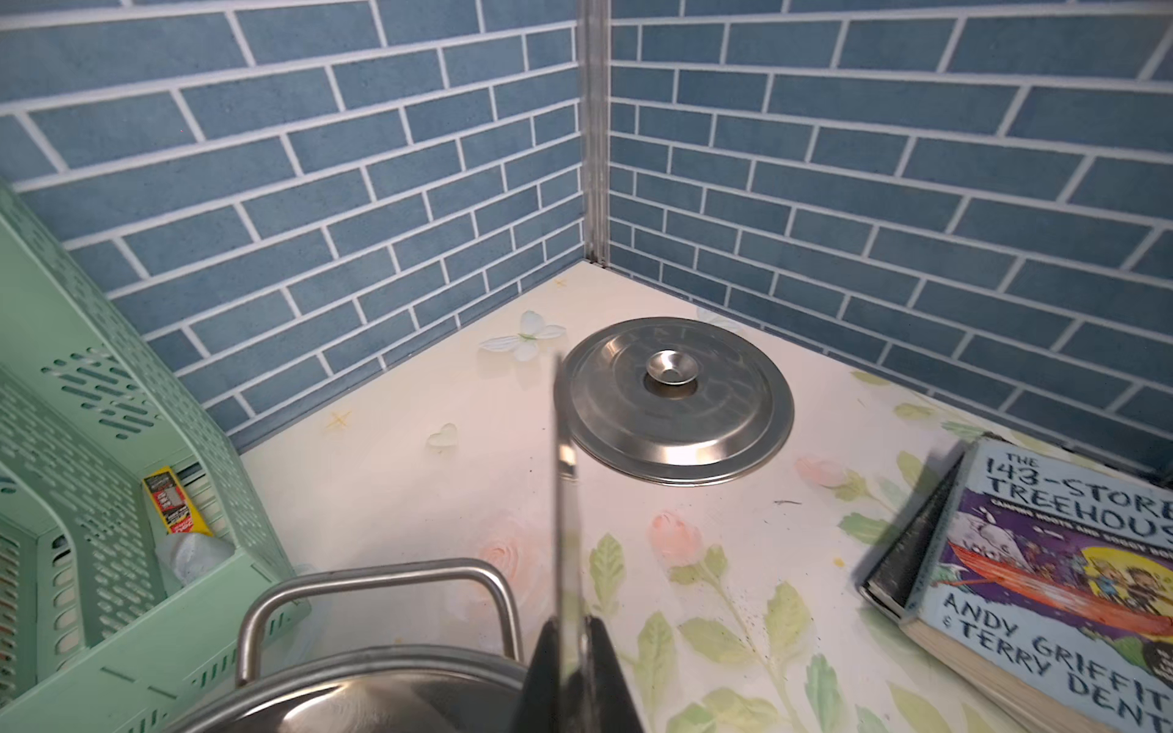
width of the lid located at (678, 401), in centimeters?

24.2 cm

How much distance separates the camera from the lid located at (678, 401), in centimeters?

43.2 cm

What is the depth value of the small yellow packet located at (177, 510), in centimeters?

37.8 cm

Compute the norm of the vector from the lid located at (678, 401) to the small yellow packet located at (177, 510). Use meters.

0.487 m

